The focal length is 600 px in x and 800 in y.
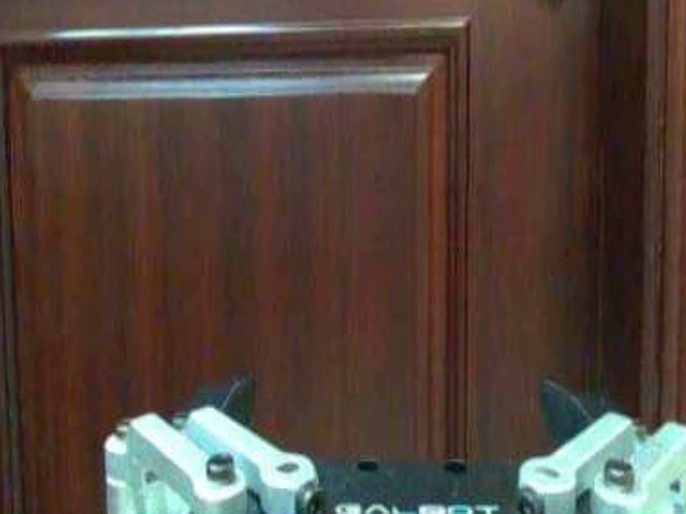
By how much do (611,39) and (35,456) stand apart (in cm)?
59.4

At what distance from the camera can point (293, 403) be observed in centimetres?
56.4

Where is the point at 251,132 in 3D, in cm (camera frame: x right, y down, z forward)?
(-8.0, -8.5, 53.6)

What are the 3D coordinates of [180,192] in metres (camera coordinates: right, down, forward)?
(-0.147, -0.045, 0.550)

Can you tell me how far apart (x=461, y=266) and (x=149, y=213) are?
0.941ft

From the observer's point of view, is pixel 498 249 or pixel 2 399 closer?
pixel 498 249

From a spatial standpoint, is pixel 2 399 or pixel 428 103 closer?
pixel 428 103

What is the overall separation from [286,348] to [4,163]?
0.291m

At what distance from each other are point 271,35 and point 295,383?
9.35 inches

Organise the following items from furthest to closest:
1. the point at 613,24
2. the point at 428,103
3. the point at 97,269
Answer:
1. the point at 97,269
2. the point at 428,103
3. the point at 613,24

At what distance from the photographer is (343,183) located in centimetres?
53.3

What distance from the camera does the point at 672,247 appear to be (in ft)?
1.340

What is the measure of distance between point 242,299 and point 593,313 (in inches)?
12.26

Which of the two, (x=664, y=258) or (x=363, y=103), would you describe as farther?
(x=363, y=103)

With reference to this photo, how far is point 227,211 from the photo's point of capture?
54.8 cm

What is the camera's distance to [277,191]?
1.774ft

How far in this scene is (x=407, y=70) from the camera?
0.515 m

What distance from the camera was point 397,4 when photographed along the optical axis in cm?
50.9

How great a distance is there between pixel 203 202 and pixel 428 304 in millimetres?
215

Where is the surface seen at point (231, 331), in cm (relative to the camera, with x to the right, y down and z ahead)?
(-10.1, 5.0, 56.1)

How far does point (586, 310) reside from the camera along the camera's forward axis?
0.517 metres

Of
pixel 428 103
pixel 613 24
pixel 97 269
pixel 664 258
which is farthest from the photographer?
pixel 97 269

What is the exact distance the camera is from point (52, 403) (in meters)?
0.588
